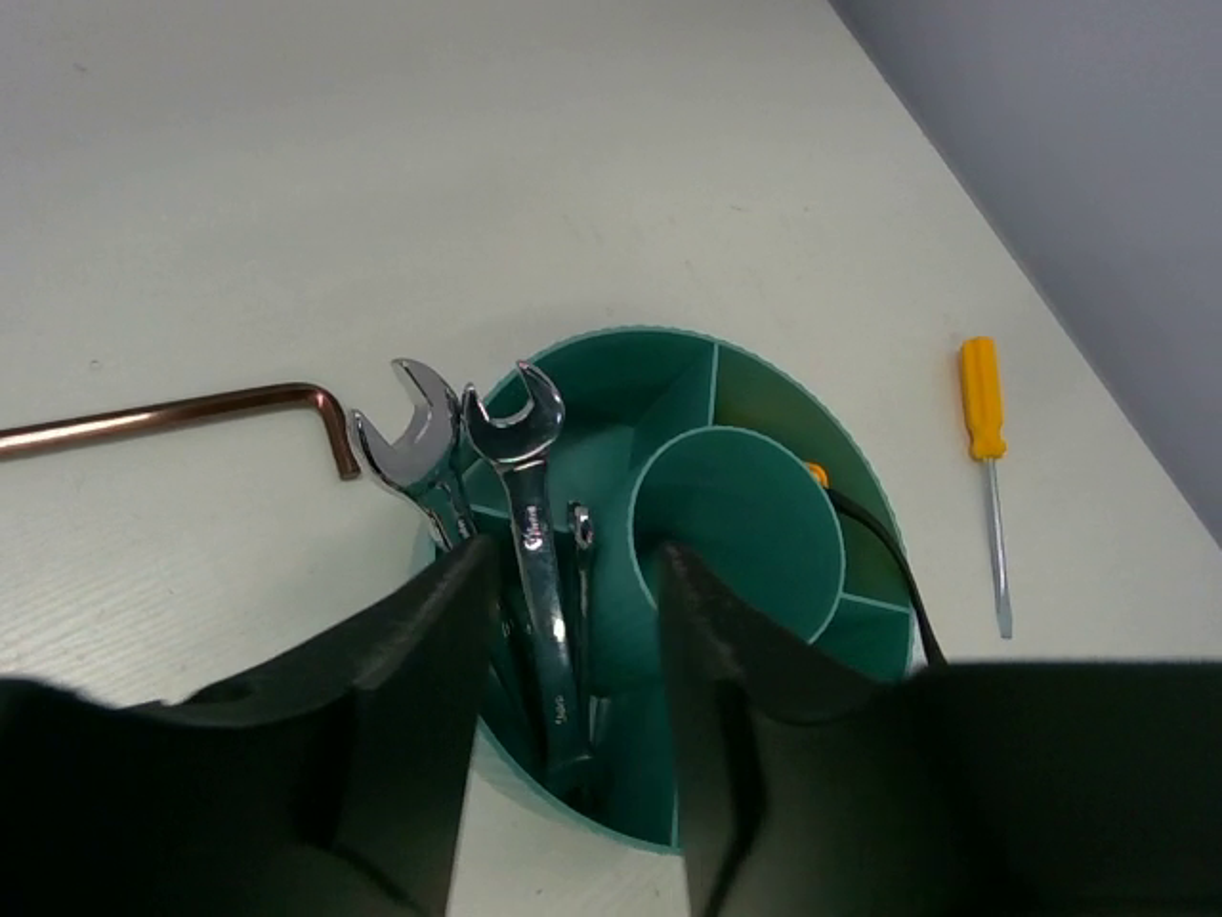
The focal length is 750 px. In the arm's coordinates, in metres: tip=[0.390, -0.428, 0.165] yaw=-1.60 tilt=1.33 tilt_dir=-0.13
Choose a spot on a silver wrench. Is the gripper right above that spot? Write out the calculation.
Silver wrench: at (516, 444)
Where the gripper would land: (442, 665)
Error right in the image ≈ -0.009 m, ignoring height (the point only appears right of the landing spot because of the viewpoint)
Error up in the image ≈ 0.032 m
Image right, in the arm's axes = (cos(yaw), sin(yaw)) = (cos(-1.60), sin(-1.60)) = (-0.029, -1.000)
Image up, in the arm's axes = (-sin(yaw), cos(yaw)) = (1.000, -0.029)
Move = error right × image right + error up × image up = -0.009 × (-0.029, -1.000) + 0.032 × (1.000, -0.029) = (0.032, 0.008) m
Goal = tip + move = (0.390, -0.428) + (0.032, 0.008) = (0.422, -0.420) m
Distance to move = √(0.032² + 0.008²) = 0.033 m
Lined up (within 0.02 m)? 0.033 ≥ 0.02, so no
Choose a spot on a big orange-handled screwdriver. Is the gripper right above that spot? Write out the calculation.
Big orange-handled screwdriver: at (978, 358)
Where the gripper would land: (442, 665)
Error right in the image ≈ 0.261 m
Error up in the image ≈ 0.174 m
Image right, in the arm's axes = (cos(yaw), sin(yaw)) = (cos(-1.60), sin(-1.60)) = (-0.029, -1.000)
Image up, in the arm's axes = (-sin(yaw), cos(yaw)) = (1.000, -0.029)
Move = error right × image right + error up × image up = 0.261 × (-0.029, -1.000) + 0.174 × (1.000, -0.029) = (0.166, -0.266) m
Goal = tip + move = (0.390, -0.428) + (0.166, -0.266) = (0.556, -0.694) m
Distance to move = √(0.166² + (-0.266)²) = 0.314 m
Lined up (within 0.02 m)? 0.314 ≥ 0.02, so no
